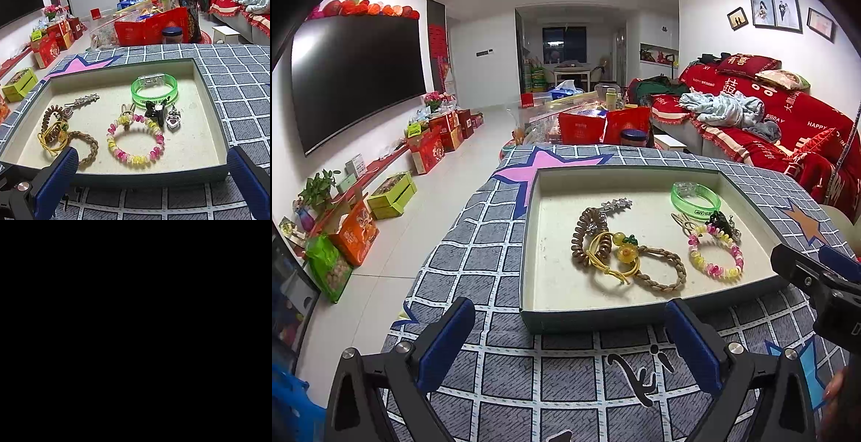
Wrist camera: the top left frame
[request] How far is the shallow grey tray at (199, 136) from the surface at (258, 42)? Give it in centimeters. Digits only.
[reply] 145.0
[request] How much extra distance from the camera does the cluttered low table at (150, 22) have compared with the shallow grey tray at (199, 136)? Give it in centimeters. Digits only.
[reply] 46.9
[request] What distance is there between the silver clip at (83, 100) and the cluttered low table at (150, 22)? Give it in centimeters. Digits only.
[reply] 53.6
[request] How far is it from the surface at (105, 128) over to the heart pendant at (173, 120)? Give it in centimeters. Digits only.
[reply] 9.6
